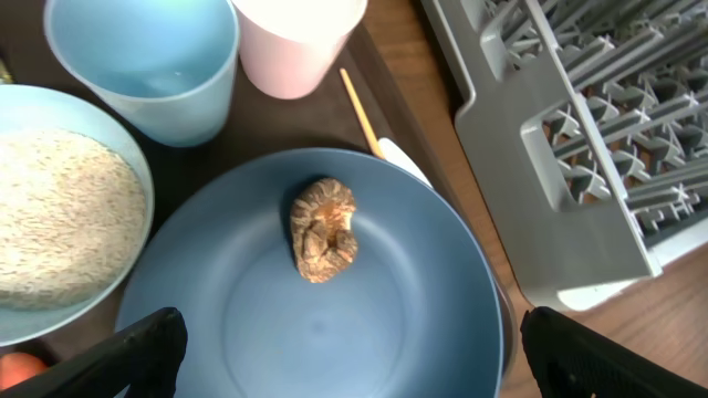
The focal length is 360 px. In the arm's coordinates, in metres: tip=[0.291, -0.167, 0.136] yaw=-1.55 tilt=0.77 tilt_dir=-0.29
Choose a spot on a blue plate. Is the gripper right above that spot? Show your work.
Blue plate: at (384, 333)
Where the gripper would land: (289, 310)
Offset right in the image ≈ 0.063 m
Offset up in the image ≈ -0.014 m
Image right, in the arm's axes = (cos(yaw), sin(yaw)) = (cos(-1.55), sin(-1.55)) = (0.021, -1.000)
Image up, in the arm's axes = (-sin(yaw), cos(yaw)) = (1.000, 0.021)
Move = offset right × image right + offset up × image up = 0.063 × (0.021, -1.000) + (-0.014) × (1.000, 0.021) = (-0.013, -0.063) m
Target = tip + move = (0.291, -0.167) + (-0.013, -0.063) = (0.278, -0.230) m
Length of the move = √((-0.013)² + (-0.063)²) = 0.064 m
Lined up (within 0.02 m)? 0.064 ≥ 0.02, so no
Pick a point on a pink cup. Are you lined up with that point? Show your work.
Pink cup: at (293, 34)
Where the gripper would land: (289, 310)
Offset right in the image ≈ -0.015 m
Offset up in the image ≈ 0.141 m
Image right, in the arm's axes = (cos(yaw), sin(yaw)) = (cos(-1.55), sin(-1.55)) = (0.021, -1.000)
Image up, in the arm's axes = (-sin(yaw), cos(yaw)) = (1.000, 0.021)
Move = offset right × image right + offset up × image up = -0.015 × (0.021, -1.000) + 0.141 × (1.000, 0.021) = (0.141, 0.018) m
Target = tip + move = (0.291, -0.167) + (0.141, 0.018) = (0.432, -0.149) m
Length of the move = √(0.141² + 0.018²) = 0.142 m
Lined up (within 0.02 m)? 0.142 ≥ 0.02, so no
